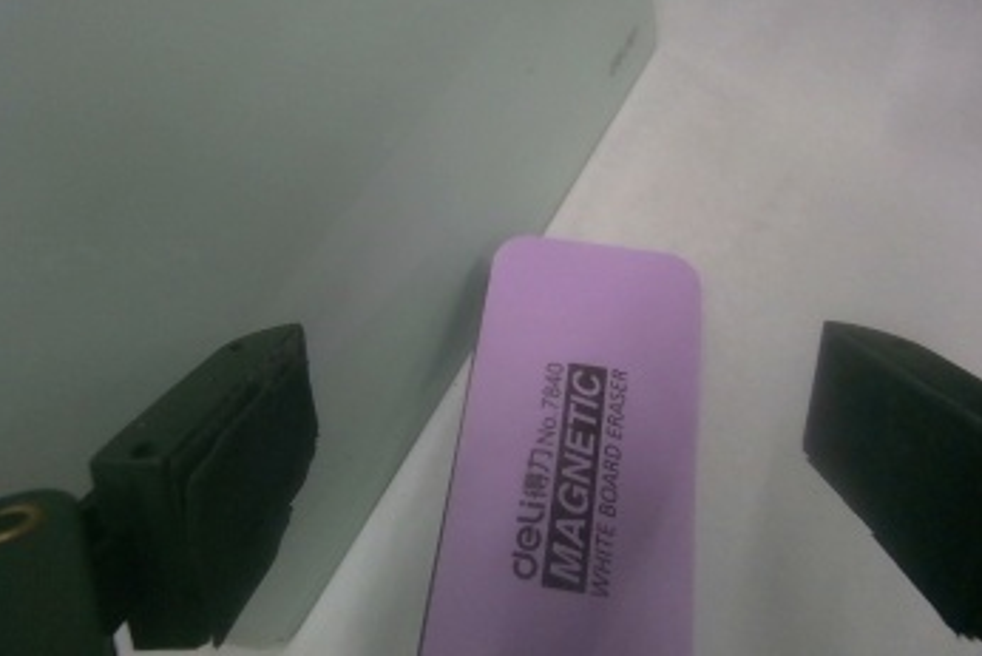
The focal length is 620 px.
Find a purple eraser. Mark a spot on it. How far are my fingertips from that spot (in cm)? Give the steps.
Where the fingertips would meet: at (552, 356), depth ≈ 11.4 cm
Purple eraser: at (563, 558), depth ≈ 12.2 cm
Ahead = object depth - fingertip depth = 12.2 - 11.4 = 0.8 cm
Right of the fingertips ≈ 0.3 cm
Down from the fingertips ≈ 4.1 cm
Distance = sqrt(ahead^2 + right^2 + down^2) = sqrt(0.8^2 + 0.3^2 + 4.1^2) = 4.2 cm
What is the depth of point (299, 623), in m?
0.141
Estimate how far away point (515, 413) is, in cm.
13.5
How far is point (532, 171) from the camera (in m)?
0.172
